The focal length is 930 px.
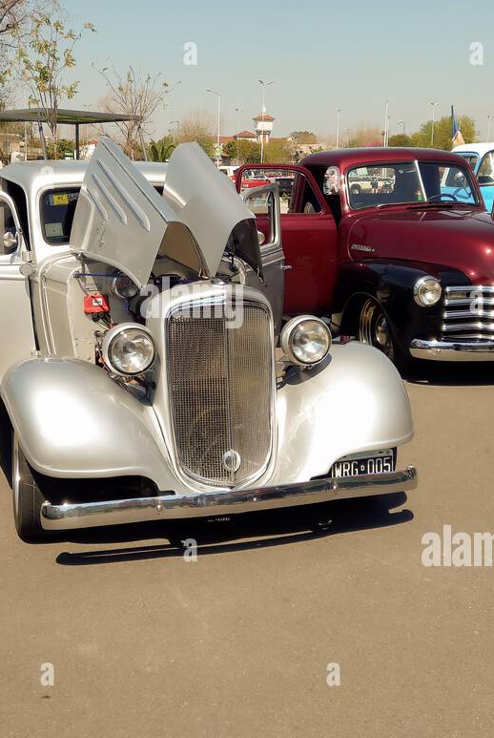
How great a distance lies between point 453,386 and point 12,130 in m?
54.7

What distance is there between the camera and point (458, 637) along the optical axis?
374 cm

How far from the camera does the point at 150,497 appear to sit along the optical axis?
13.6ft

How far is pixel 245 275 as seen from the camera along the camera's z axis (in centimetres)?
531

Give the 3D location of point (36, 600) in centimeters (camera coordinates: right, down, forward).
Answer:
(-90, 99, 397)

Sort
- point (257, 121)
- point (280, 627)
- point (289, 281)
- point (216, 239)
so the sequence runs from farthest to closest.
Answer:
point (257, 121) > point (289, 281) > point (216, 239) > point (280, 627)

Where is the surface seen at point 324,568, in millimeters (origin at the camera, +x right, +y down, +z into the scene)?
(354, 914, 4333)

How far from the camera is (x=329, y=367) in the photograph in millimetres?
4836

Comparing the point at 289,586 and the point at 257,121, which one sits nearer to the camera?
the point at 289,586

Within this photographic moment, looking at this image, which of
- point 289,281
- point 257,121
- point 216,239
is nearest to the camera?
point 216,239

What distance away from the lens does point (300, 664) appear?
3.53m

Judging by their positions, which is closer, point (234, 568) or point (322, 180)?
point (234, 568)

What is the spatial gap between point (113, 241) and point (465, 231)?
401 centimetres

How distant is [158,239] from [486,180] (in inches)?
351

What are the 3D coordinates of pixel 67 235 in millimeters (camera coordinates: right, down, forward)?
(-1163, -864, 5950)

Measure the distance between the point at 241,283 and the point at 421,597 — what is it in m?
1.69

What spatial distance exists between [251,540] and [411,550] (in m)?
0.77

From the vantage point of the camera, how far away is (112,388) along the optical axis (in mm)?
4348

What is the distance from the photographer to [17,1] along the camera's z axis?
32188mm

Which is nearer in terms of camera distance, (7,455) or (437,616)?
(437,616)

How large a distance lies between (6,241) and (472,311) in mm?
3731

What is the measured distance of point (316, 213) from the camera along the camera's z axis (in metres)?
8.86

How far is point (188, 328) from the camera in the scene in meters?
4.26
